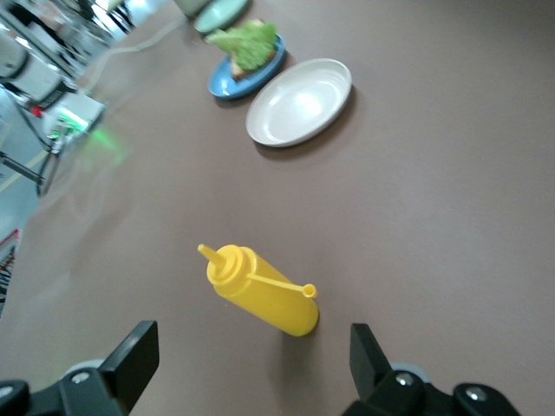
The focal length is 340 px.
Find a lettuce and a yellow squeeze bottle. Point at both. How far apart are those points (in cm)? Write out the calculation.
Lettuce: pixel (249, 42), depth ≈ 72.7 cm
Yellow squeeze bottle: pixel (241, 276), depth ≈ 27.8 cm
Offset across the image ≈ 42.0 cm
Depth offset = 72.7 - 27.8 = 44.9 cm
Distance = √(offset across the image² + depth offset²) = √(42.0² + 44.9²) = 61.5 cm
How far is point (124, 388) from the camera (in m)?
0.118
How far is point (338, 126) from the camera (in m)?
0.530
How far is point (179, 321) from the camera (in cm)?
47.7
